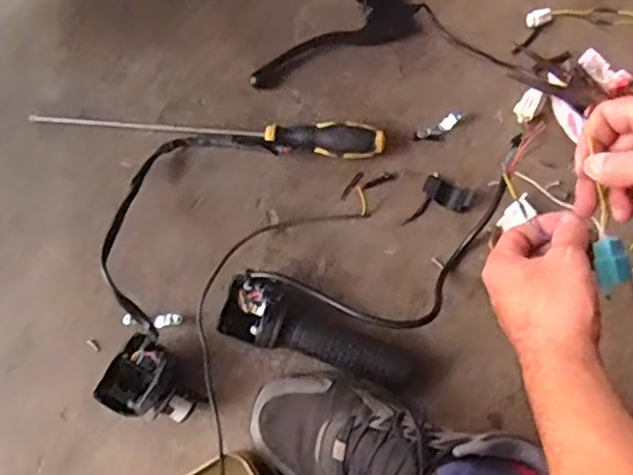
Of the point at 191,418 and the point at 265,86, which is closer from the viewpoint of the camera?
the point at 191,418

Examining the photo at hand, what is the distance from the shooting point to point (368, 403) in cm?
49.0

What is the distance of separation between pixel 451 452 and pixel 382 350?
0.128 m

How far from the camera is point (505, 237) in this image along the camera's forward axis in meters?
0.462

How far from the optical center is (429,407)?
550mm

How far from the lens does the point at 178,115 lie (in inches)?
25.16

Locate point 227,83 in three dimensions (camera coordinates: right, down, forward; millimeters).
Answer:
(-89, -155, 645)

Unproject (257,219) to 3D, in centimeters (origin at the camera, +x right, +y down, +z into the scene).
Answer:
(-5.5, -1.7, 60.4)

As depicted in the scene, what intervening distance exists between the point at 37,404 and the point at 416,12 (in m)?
0.522

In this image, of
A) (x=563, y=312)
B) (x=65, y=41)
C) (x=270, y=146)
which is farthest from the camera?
(x=65, y=41)

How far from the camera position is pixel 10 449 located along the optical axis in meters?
0.553

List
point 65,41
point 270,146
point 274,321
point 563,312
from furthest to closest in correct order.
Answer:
point 65,41
point 270,146
point 274,321
point 563,312

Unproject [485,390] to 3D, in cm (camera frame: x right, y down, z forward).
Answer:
(14.6, 13.2, 55.3)

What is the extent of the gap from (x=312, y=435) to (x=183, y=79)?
371 millimetres

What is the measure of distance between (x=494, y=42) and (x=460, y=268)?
25.0 centimetres

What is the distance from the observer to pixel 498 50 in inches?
25.89

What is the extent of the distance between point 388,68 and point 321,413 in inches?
13.87

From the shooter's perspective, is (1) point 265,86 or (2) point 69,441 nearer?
(2) point 69,441

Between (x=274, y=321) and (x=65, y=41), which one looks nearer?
(x=274, y=321)

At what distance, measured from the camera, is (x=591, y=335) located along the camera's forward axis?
377mm

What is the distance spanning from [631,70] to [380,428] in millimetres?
462

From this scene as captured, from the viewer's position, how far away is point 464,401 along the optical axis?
551 millimetres

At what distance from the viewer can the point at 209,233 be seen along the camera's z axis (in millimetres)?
612
